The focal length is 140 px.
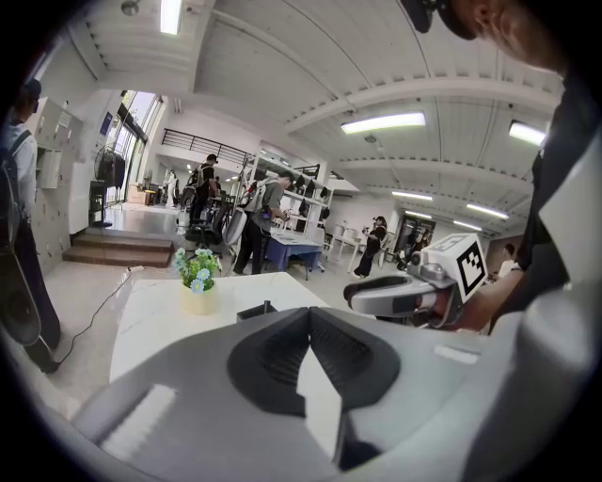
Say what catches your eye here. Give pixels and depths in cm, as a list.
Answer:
- holder (252,312): 28.6 cm

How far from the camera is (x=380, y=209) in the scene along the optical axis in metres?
4.884

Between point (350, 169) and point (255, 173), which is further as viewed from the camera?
point (350, 169)

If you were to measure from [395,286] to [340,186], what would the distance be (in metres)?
5.651

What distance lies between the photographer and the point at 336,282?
8.769 ft

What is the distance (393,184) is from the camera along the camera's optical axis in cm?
420.4

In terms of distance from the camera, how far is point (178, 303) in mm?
336

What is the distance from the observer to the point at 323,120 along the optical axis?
2169 millimetres

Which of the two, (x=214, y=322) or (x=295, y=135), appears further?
(x=295, y=135)

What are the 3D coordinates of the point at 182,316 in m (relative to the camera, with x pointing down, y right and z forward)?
(0.221, -0.339, 0.301)

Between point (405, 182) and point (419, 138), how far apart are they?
224.6 cm

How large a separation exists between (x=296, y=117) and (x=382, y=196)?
13.657 ft

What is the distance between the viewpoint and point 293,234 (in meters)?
2.770

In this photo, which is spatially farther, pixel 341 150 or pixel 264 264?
pixel 341 150

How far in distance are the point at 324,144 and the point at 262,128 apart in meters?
1.513

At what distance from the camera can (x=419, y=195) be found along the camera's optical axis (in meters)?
3.228

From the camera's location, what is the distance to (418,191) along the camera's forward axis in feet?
12.832

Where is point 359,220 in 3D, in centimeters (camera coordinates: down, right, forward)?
(-70.8, 219.9, 521.1)
